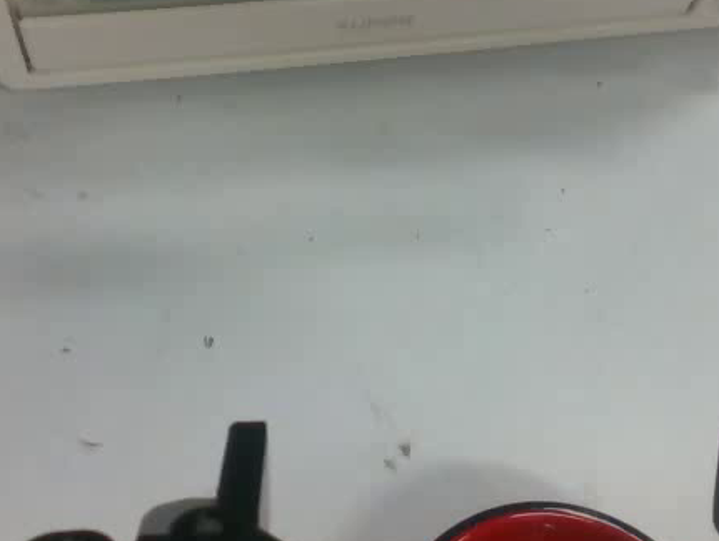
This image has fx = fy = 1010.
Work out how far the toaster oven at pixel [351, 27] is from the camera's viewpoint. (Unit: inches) 23.3in
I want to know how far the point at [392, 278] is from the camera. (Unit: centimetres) 58.0cm
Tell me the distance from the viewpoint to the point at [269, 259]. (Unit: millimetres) 578mm
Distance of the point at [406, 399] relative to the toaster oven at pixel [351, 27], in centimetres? 21.9cm
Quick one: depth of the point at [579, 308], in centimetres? 58.2cm
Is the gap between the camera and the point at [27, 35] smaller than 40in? Yes
